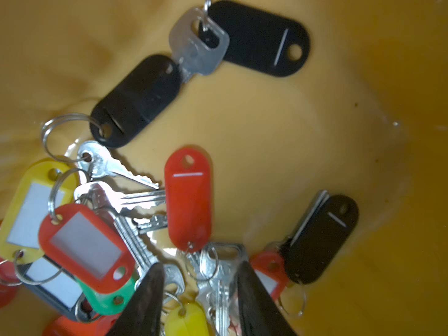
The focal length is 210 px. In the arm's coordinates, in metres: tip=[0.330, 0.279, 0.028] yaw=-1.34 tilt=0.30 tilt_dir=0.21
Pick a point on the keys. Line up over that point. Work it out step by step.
Keys: pixel (89, 241)
Where the gripper would land: (202, 251)
Gap right in the picture ≈ -0.051 m
Gap up in the picture ≈ 0.012 m
Picture right, in the arm's axes = (cos(yaw), sin(yaw)) = (cos(-1.34), sin(-1.34)) = (0.229, -0.973)
Picture up, in the arm's axes = (-sin(yaw), cos(yaw)) = (0.973, 0.229)
Move = gap right × picture right + gap up × picture up = -0.051 × (0.229, -0.973) + 0.012 × (0.973, 0.229) = (0.000, 0.052) m
Goal = tip + move = (0.330, 0.279) + (0.000, 0.052) = (0.330, 0.331) m
Distance to move = √(0.000² + 0.052²) = 0.052 m
Already lined up (within 0.02 m)? 0.052 ≥ 0.02, so no
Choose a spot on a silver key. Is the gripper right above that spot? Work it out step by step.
Silver key: pixel (219, 275)
Where the gripper would land: (202, 251)
Gap right in the picture ≈ 0.009 m
Gap up in the picture ≈ -0.012 m
Picture right, in the arm's axes = (cos(yaw), sin(yaw)) = (cos(-1.34), sin(-1.34)) = (0.229, -0.973)
Picture up, in the arm's axes = (-sin(yaw), cos(yaw)) = (0.973, 0.229)
Move = gap right × picture right + gap up × picture up = 0.009 × (0.229, -0.973) + (-0.012) × (0.973, 0.229) = (-0.010, -0.012) m
Goal = tip + move = (0.330, 0.279) + (-0.010, -0.012) = (0.320, 0.267) m
Distance to move = √((-0.010)² + (-0.012)²) = 0.016 m
Lined up (within 0.02 m)? 0.016 < 0.02, so yes
